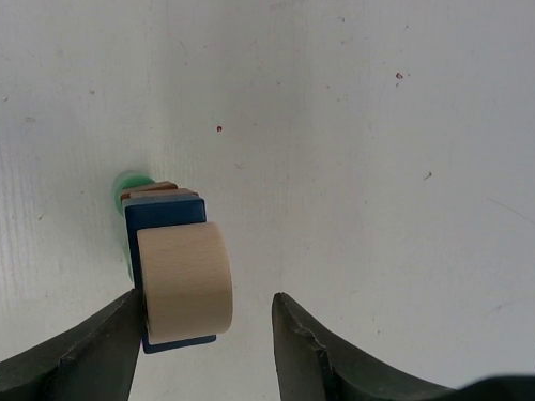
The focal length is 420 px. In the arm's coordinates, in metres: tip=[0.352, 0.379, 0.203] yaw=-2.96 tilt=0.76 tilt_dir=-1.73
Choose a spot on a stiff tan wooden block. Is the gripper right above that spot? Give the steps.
Stiff tan wooden block: at (185, 262)
Where the gripper would land: (207, 299)
Offset right in the picture ≈ -0.009 m
Offset up in the picture ≈ 0.015 m
Picture right, in the arm's axes = (cos(yaw), sin(yaw)) = (cos(-2.96), sin(-2.96)) = (-0.984, -0.181)
Picture up, in the arm's axes = (-sin(yaw), cos(yaw)) = (0.181, -0.984)
Move = offset right × picture right + offset up × picture up = -0.009 × (-0.984, -0.181) + 0.015 × (0.181, -0.984) = (0.012, -0.013) m
Target = tip + move = (0.352, 0.379) + (0.012, -0.013) = (0.364, 0.366) m
Length of the move = √(0.012² + (-0.013)²) = 0.018 m
Lined up (within 0.02 m)? 0.018 < 0.02, so yes
